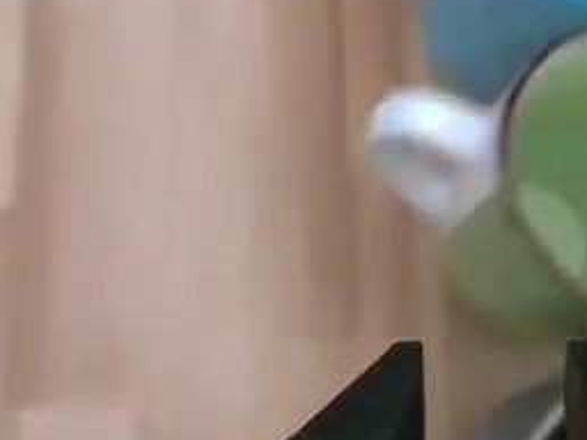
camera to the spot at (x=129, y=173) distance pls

0.337 m

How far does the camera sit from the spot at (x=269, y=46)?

0.359 m

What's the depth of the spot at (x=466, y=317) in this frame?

0.289 m

